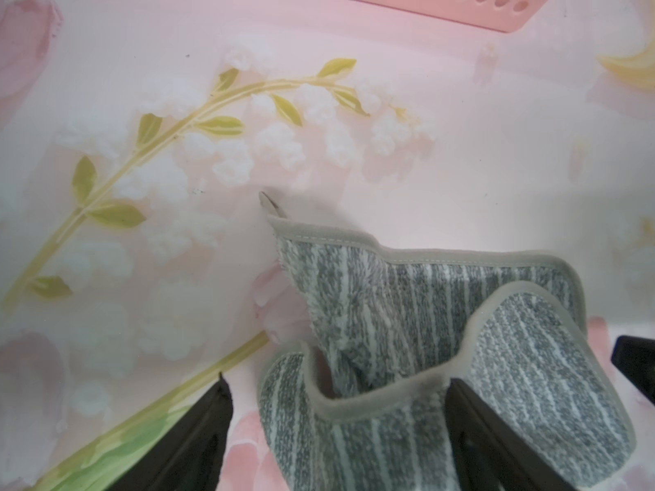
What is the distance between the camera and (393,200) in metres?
0.185

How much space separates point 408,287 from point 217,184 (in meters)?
0.136

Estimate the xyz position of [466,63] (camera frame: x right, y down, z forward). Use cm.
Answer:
(10.7, -13.0, 20.2)

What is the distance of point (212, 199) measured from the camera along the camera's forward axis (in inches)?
6.86

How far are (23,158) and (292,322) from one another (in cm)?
18.0

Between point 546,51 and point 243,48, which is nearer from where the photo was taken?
point 243,48

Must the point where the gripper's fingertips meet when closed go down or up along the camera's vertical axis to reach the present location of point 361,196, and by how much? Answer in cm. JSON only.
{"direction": "up", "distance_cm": 7.9}

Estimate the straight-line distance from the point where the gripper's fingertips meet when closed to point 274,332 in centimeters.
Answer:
8.2

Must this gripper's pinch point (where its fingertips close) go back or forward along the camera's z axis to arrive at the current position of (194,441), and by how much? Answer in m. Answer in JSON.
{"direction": "back", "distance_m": 0.021}

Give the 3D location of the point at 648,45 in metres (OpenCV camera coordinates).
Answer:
(0.280, -0.163, 0.222)

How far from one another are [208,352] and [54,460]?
88mm

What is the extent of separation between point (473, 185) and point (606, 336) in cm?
14.0

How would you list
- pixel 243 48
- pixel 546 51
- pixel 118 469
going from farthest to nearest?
1. pixel 546 51
2. pixel 243 48
3. pixel 118 469

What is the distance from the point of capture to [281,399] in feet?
0.515

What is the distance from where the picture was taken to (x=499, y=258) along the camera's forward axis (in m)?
0.186

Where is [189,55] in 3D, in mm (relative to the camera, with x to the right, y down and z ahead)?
(-90, -117, 183)

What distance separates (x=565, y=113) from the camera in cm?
20.7

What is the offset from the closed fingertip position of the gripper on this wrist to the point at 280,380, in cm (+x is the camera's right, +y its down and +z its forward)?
(-3.1, 2.4, 6.5)

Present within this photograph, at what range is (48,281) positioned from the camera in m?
0.161

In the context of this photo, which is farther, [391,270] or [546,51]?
[546,51]

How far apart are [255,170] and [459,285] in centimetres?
15.2

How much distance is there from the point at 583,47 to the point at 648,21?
78mm

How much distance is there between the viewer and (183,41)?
183mm

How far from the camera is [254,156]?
0.180m

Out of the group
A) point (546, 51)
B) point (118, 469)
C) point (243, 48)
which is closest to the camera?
point (118, 469)

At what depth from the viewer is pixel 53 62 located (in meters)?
0.174

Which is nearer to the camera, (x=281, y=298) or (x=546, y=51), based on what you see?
(x=281, y=298)
